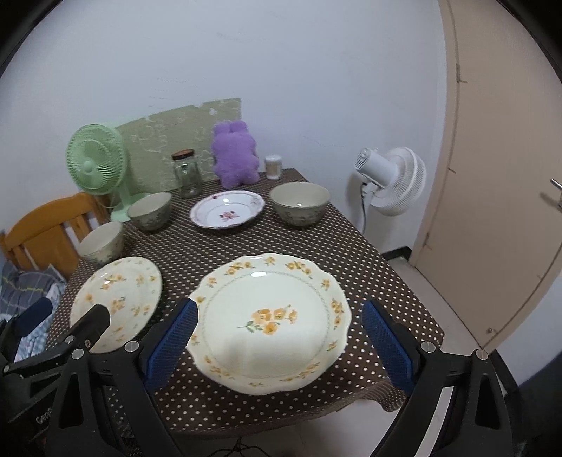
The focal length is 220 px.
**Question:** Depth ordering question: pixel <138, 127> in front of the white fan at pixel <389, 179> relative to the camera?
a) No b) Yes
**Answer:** b

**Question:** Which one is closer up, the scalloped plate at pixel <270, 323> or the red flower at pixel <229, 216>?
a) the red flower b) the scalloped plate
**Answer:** b

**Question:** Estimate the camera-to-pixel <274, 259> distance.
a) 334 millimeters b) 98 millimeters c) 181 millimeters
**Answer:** a

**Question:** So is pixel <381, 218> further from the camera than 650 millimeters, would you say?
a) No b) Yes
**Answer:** b

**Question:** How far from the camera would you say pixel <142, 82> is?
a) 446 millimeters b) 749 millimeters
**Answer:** a

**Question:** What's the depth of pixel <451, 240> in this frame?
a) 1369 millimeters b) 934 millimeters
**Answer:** b

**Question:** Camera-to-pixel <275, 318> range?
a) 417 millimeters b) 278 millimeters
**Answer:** b

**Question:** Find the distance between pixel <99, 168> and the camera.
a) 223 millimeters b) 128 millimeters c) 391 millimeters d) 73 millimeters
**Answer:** c

